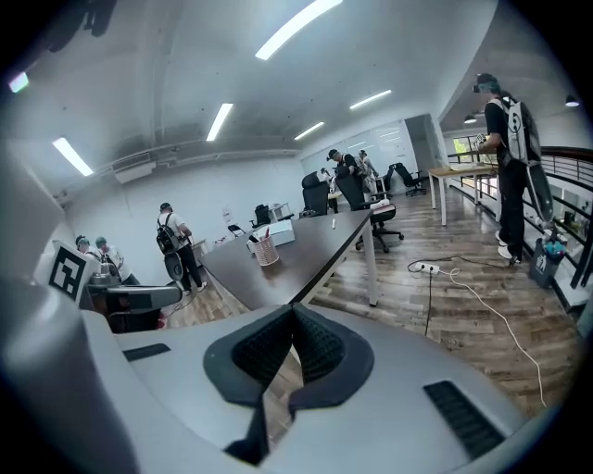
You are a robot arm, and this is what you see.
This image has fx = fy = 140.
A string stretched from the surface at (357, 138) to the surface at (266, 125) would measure 3.35 metres.
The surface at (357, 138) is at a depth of 4.21 metres.
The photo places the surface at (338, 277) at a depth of 1.51 metres.
